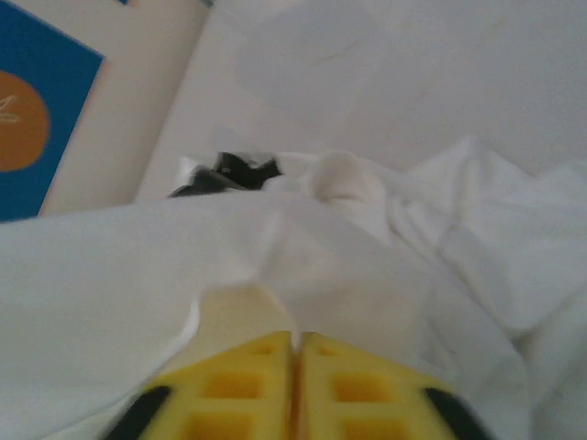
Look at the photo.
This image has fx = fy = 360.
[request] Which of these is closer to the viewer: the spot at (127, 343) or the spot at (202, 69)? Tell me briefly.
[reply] The spot at (127, 343), it seems.
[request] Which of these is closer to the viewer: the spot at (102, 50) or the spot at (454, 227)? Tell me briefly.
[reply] The spot at (454, 227), it seems.
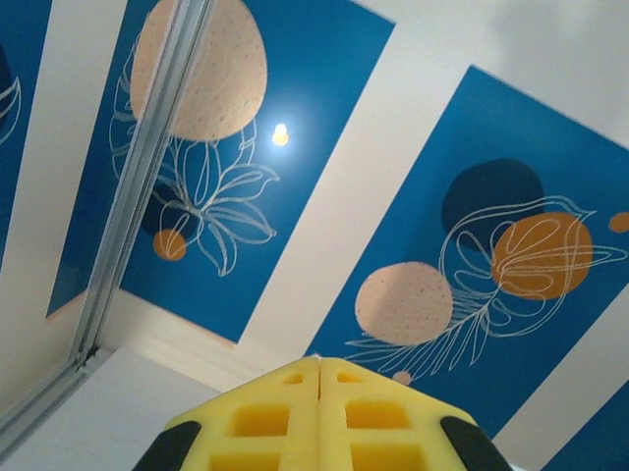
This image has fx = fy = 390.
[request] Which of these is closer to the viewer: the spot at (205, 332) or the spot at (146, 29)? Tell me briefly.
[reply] The spot at (146, 29), it seems.
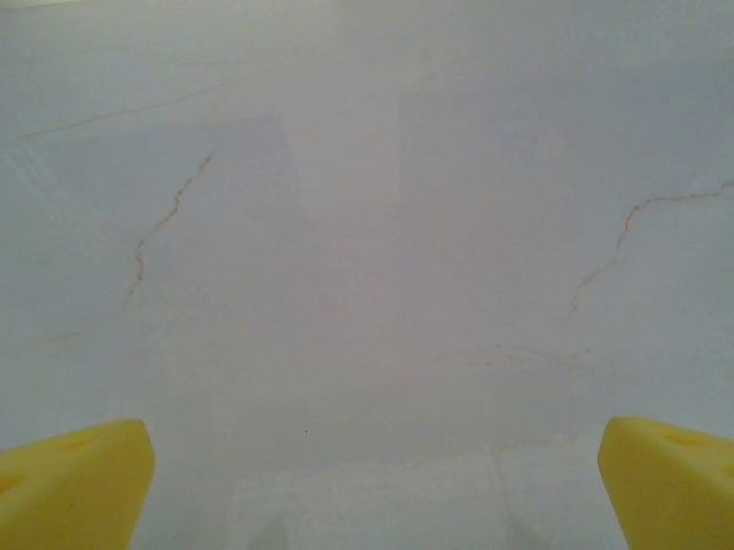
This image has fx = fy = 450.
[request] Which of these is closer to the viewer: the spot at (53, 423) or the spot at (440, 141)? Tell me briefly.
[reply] The spot at (53, 423), it seems.
